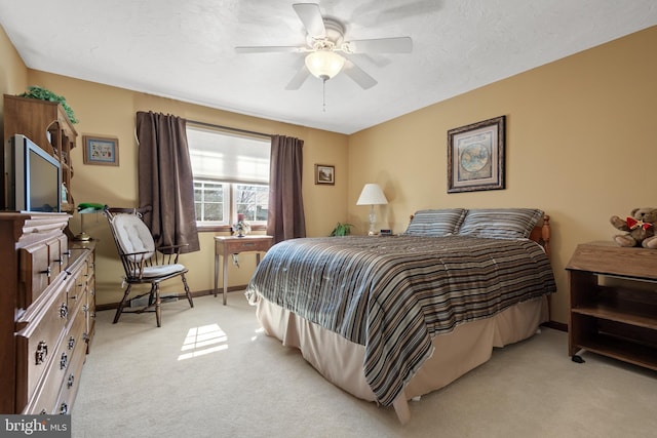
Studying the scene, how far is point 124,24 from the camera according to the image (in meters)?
2.20

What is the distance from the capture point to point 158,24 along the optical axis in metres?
2.19

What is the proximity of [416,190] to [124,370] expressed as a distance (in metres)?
3.54

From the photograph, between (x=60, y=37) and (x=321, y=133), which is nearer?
(x=60, y=37)

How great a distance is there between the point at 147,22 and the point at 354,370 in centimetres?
274

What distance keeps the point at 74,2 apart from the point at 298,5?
5.15ft

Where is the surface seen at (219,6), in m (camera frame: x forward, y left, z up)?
(2.01, 0.73, 1.43)

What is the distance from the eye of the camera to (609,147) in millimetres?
2436

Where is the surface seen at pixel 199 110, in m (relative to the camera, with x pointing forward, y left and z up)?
(3.78, 1.62, 1.37)

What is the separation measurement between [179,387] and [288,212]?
2772mm

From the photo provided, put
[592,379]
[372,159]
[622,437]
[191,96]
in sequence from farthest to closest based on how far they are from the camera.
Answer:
[372,159]
[191,96]
[592,379]
[622,437]

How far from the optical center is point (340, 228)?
484 cm

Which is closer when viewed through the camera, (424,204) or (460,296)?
(460,296)

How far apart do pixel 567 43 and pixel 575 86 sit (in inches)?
15.1

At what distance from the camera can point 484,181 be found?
3.27 m

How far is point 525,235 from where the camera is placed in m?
2.63

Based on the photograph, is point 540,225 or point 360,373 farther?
point 540,225

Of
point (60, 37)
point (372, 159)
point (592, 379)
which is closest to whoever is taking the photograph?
point (592, 379)

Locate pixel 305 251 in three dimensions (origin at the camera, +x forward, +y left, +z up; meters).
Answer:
(2.21, 0.17, -0.24)

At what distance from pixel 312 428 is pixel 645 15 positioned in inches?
135

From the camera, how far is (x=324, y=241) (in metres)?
2.44

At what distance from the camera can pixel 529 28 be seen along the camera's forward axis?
224 cm

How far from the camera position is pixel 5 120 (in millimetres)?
1989
